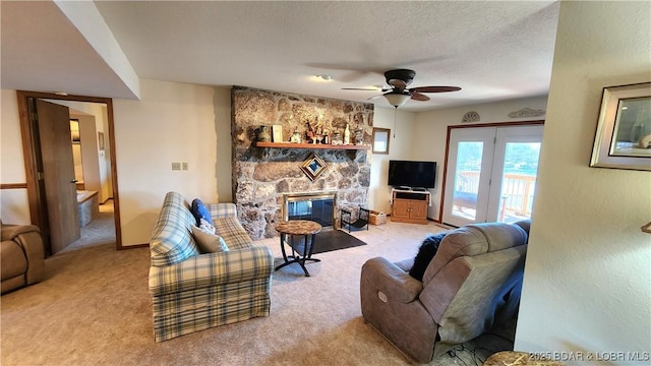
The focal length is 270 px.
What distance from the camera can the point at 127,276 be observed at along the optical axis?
3.01 metres

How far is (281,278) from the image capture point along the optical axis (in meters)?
3.09

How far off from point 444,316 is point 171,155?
12.5ft

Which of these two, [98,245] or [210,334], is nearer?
[210,334]

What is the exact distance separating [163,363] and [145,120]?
3.04 meters

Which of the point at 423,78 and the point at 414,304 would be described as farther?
the point at 423,78

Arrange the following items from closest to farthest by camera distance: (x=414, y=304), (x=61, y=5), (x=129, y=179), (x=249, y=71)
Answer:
(x=61, y=5) < (x=414, y=304) < (x=249, y=71) < (x=129, y=179)

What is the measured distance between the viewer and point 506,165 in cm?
447

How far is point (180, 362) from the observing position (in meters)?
1.86

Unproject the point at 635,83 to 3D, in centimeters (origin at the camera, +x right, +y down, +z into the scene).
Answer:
(130, -42, 115)

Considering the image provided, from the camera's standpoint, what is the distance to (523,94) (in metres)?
3.82

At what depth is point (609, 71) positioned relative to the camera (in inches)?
48.0

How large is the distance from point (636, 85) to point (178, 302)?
287 cm

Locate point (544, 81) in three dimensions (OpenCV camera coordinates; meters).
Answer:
(2.51, -1.16, 3.13)

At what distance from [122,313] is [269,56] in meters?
2.62

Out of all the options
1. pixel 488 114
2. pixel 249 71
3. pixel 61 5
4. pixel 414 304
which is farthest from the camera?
pixel 488 114

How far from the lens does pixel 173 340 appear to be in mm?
2062

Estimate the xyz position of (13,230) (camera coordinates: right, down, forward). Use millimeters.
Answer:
(-3052, 463, 2672)

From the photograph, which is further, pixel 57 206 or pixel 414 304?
pixel 57 206

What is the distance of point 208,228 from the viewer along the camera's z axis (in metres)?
2.96

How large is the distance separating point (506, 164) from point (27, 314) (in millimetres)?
6044

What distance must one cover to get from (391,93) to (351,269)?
83.0 inches

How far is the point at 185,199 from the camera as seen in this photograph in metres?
3.84
